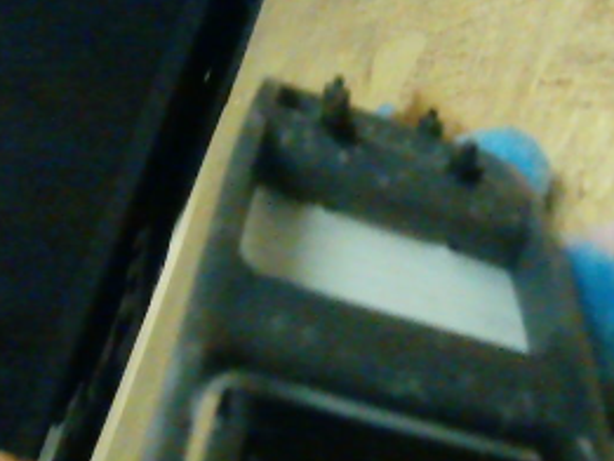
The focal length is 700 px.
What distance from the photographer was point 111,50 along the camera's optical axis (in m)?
0.55

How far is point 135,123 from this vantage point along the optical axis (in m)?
0.57

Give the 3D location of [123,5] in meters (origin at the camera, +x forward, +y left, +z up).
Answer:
(0.549, 0.149, 0.171)

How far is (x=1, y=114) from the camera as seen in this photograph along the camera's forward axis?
1.752 ft

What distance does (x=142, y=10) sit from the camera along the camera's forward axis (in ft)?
1.82

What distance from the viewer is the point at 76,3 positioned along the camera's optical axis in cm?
53.8

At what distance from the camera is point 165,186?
582 mm

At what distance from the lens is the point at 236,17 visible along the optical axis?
57.5 centimetres

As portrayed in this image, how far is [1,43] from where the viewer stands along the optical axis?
1.728 ft

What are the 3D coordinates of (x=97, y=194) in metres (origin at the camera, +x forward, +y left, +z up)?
(0.564, 0.169, 0.025)

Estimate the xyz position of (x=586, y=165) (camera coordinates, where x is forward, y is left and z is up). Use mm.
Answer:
(99, -38, 8)

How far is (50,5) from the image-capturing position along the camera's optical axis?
0.53m
